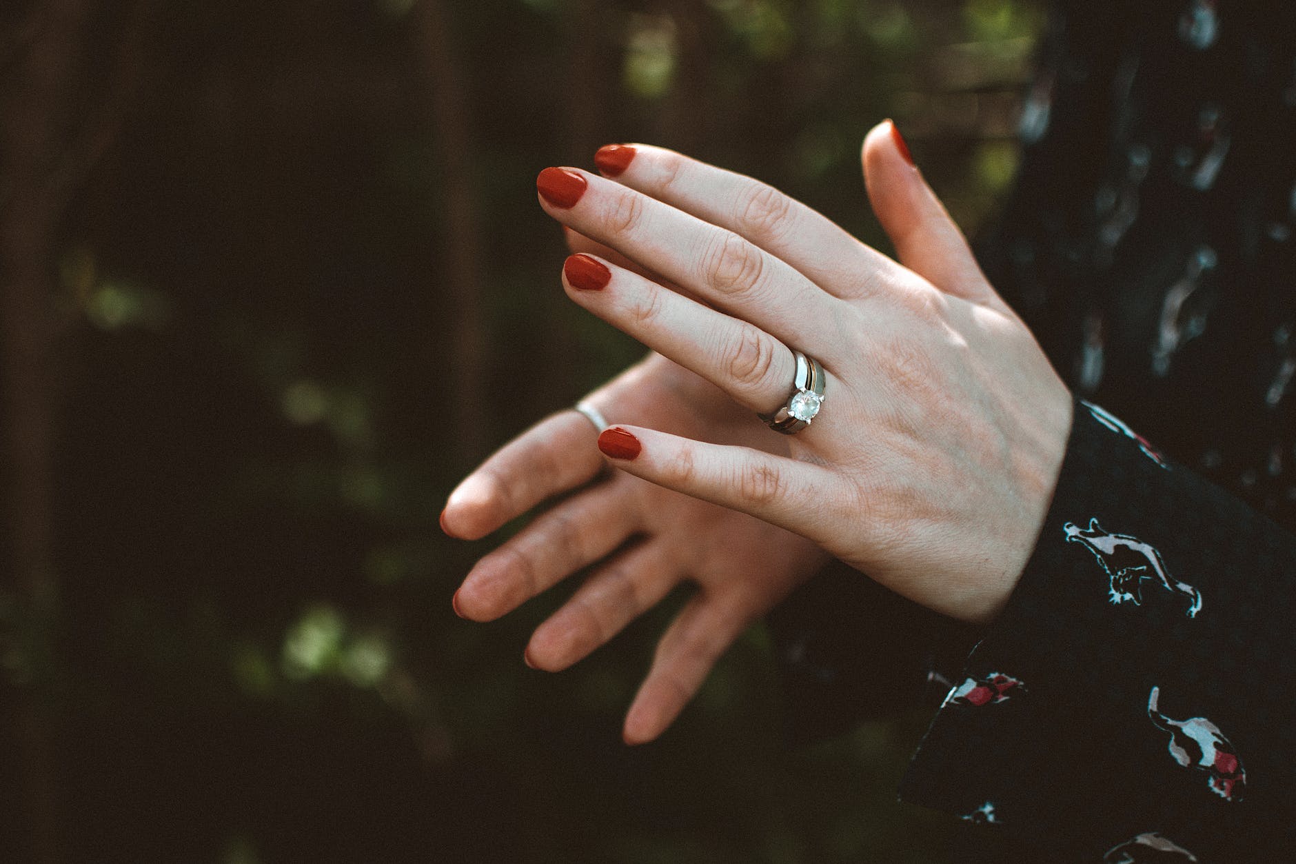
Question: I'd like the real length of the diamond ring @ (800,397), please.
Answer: 21 millimeters

